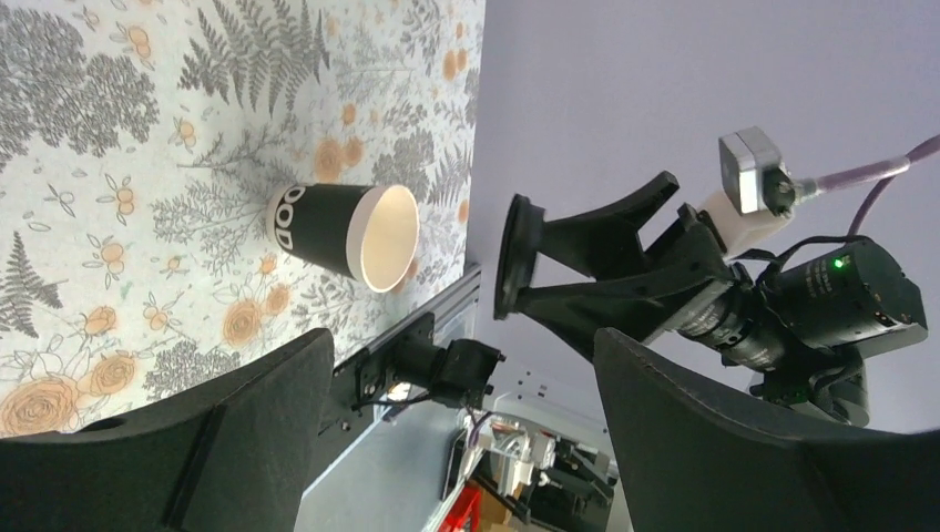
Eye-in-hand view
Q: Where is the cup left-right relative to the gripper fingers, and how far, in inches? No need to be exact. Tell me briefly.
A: 4 in to the left, roughly.
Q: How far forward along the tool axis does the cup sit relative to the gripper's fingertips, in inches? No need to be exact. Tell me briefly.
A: Estimated 7 in.
